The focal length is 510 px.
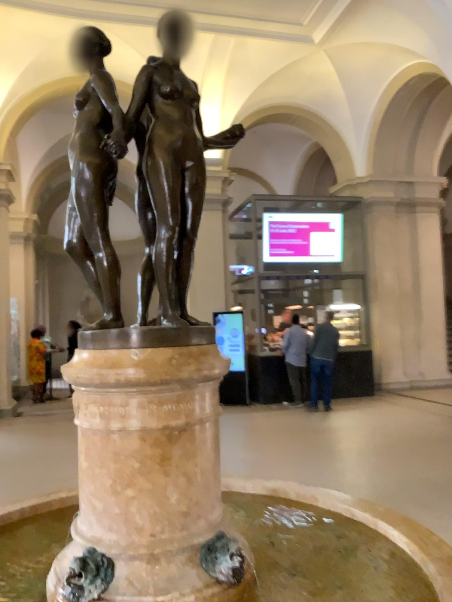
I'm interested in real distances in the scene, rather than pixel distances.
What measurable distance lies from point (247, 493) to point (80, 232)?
58.9 inches

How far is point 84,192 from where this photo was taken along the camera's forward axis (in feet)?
5.03

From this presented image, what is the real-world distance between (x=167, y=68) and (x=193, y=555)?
1448 millimetres

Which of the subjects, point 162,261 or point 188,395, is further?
point 162,261

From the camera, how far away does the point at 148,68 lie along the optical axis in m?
1.57

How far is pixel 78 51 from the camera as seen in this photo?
1.63 meters

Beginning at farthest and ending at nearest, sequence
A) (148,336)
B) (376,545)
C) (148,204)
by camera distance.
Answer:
(376,545)
(148,204)
(148,336)

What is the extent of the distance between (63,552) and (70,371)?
0.51 meters

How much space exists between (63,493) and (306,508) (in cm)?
109

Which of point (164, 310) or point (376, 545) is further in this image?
point (376, 545)

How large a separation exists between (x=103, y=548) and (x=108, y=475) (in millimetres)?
200

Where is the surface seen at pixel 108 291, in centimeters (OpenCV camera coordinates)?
(-37, -2, 157)

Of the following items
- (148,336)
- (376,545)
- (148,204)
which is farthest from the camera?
(376,545)

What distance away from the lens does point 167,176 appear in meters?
1.50

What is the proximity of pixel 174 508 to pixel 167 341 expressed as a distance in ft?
1.54

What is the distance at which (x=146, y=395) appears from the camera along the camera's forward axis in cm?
142

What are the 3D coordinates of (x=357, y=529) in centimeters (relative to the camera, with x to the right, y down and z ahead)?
(51, 90, 199)

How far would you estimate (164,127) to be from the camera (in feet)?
4.98

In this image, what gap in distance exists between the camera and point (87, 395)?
1.47 m

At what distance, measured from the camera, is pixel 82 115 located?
1571 millimetres

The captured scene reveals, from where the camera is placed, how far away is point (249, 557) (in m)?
1.55

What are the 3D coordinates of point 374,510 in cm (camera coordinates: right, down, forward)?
(59, 84, 202)
